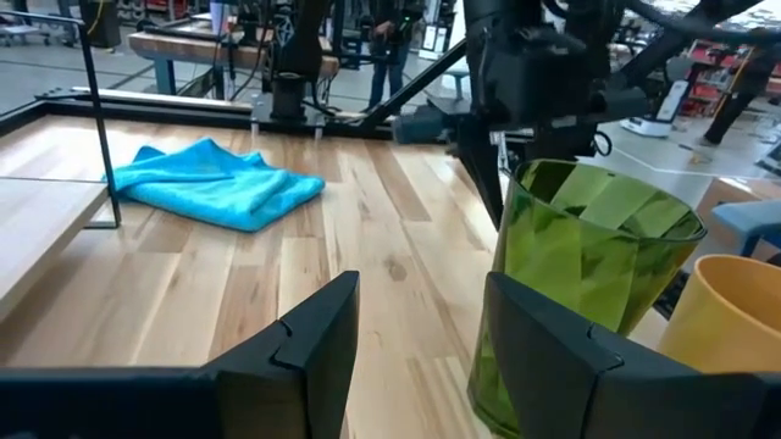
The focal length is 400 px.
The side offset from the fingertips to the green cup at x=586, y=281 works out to 7.9 centimeters right.
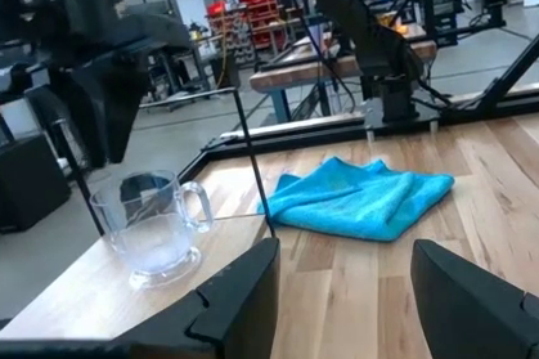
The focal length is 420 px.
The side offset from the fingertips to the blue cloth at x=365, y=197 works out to 5.1 centimeters right.
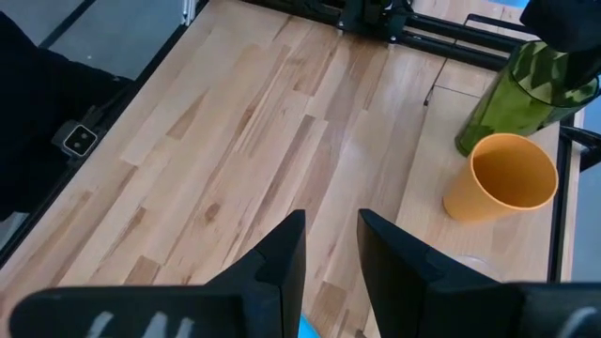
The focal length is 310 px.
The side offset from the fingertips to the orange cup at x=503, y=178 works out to 23.5 centimeters right.
